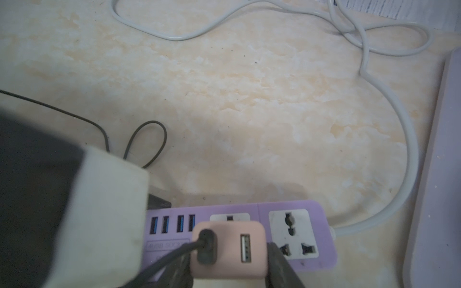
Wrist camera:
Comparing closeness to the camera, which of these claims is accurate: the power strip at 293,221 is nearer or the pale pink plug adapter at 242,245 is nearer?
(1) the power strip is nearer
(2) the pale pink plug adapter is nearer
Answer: (2) the pale pink plug adapter is nearer
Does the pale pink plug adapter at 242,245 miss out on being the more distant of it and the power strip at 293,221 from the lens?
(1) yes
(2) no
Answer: (1) yes
